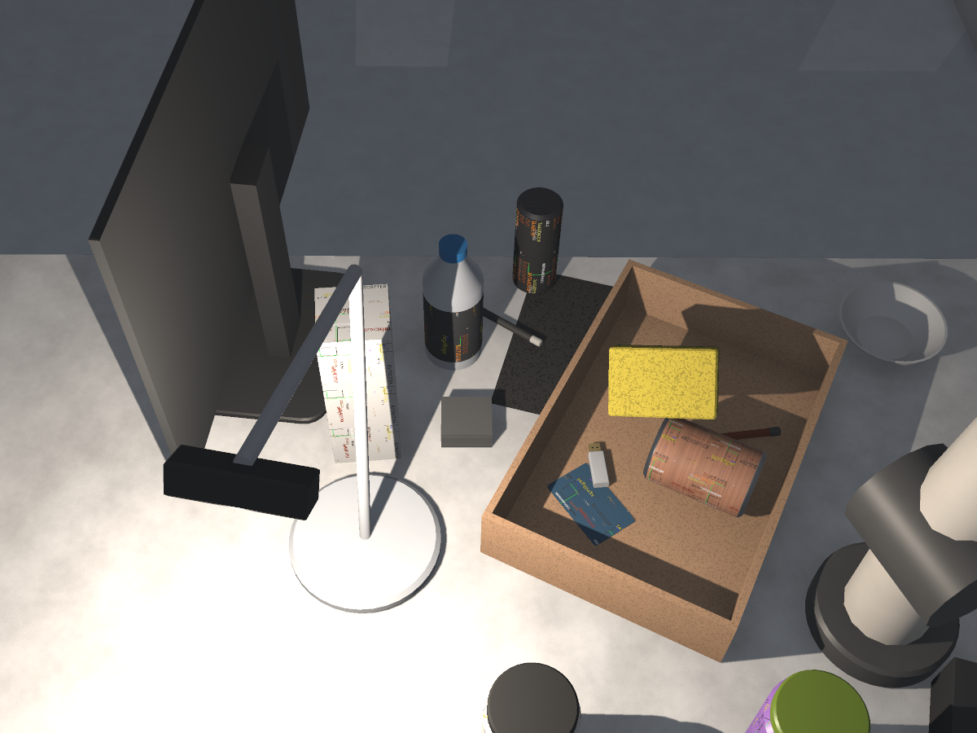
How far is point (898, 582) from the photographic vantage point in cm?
94.1

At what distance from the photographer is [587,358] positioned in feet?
4.03

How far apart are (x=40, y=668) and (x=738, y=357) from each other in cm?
81.2

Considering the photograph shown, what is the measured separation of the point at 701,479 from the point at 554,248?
13.06 inches

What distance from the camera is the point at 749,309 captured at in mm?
1234

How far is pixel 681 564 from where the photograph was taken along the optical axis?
112.2cm

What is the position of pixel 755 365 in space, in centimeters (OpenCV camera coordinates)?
(31.0, -0.1, 127.7)

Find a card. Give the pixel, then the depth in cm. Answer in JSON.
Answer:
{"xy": [590, 505], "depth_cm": 116.0}

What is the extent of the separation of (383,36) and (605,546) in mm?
2064

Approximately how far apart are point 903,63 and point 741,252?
844 mm

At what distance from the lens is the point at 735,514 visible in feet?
3.69

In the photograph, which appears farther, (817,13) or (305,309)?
(817,13)

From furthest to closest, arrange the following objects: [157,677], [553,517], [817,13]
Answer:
[817,13] > [553,517] > [157,677]

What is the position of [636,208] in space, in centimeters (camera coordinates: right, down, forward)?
(33.7, -36.1, 251.0)

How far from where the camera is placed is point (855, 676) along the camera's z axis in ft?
3.44

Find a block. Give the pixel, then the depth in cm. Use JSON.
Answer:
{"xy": [466, 422], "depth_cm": 119.4}

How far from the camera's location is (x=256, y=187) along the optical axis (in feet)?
3.44

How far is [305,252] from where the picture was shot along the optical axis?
2.41 metres

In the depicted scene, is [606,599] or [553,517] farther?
[553,517]
